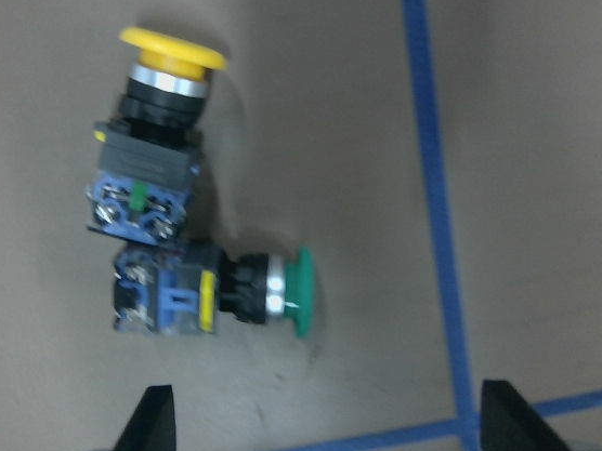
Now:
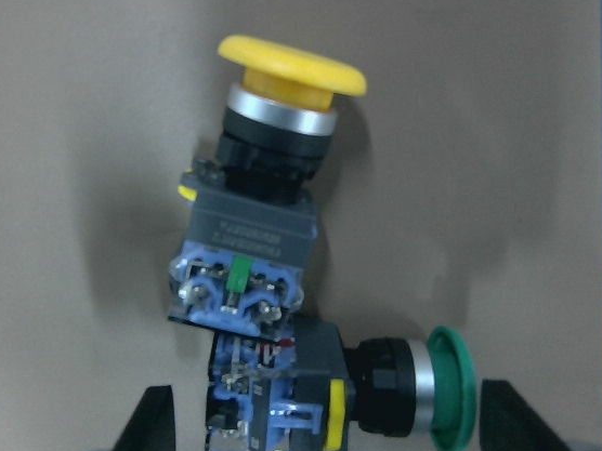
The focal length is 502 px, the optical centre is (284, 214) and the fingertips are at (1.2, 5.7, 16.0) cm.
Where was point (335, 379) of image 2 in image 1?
[205, 270]
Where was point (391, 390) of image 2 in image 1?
[249, 282]
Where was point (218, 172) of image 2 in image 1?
[124, 123]
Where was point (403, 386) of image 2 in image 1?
[258, 279]
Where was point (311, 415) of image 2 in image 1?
[190, 300]
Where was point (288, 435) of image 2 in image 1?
[178, 318]
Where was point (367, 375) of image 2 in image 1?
[233, 273]
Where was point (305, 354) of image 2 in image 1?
[189, 258]
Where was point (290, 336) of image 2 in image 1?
[183, 250]
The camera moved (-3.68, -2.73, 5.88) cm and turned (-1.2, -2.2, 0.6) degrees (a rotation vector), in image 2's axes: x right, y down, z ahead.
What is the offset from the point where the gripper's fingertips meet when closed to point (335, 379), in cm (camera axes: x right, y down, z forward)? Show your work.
In image 1: (205, 270)
Lens distortion: small
With the camera's turn undone = (205, 270) rotated by (1.2, 2.2, -0.6) degrees = (225, 260)
Parallax in y = 260 - 379 = -119 px
Pixels from centre = 260 - 214 = 46 px
Depth = (focal length * move down - pixels from centre * move ahead) / parallax = (502 * (-2.73) - 46 * 5.88) / (-119) = (-1370.46 - 270.48) / (-119) = -1640.94 / (-119) = 13.8 cm
Right of the camera = (x - centre x) * depth / focal length = (335 - 284) * 13.8 / 502 = 1.4 cm
Down from the camera = (y - centre y) * depth / focal length = (379 - 214) * 13.8 / 502 = 4.5 cm
Offset = (right, down, depth) - fingertips = (1.4, 4.5, 13.8) - (1.2, 5.7, 16.0) = (0.2, -1.2, -2.2) cm
Between the fingers? maybe
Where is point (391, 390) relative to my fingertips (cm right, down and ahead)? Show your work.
In image 1: (249, 282)
Lens distortion: small
With the camera's turn undone = (249, 282) rotated by (1.2, 2.2, -0.6) degrees = (269, 271)
Parallax in x = 269 - 391 = -122 px
Pixels from centre = 269 - 284 = -15 px
Depth = (focal length * move right - pixels from centre * move ahead) / parallax = (502 * (-3.68) - (-15) * 5.88) / (-122) = (-1847.36 - (-88.2)) / (-122) = -1759.16 / (-122) = 14.4 cm
Right of the camera = (x - centre x) * depth / focal length = (391 - 284) * 14.4 / 502 = 3.1 cm
Down from the camera = (y - centre y) * depth / focal length = (390 - 214) * 14.4 / 502 = 5.0 cm
Offset = (right, down, depth) - fingertips = (3.1, 5.0, 14.4) - (1.2, 5.7, 16.0) = (1.9, -0.7, -1.6) cm
Between the fingers? yes
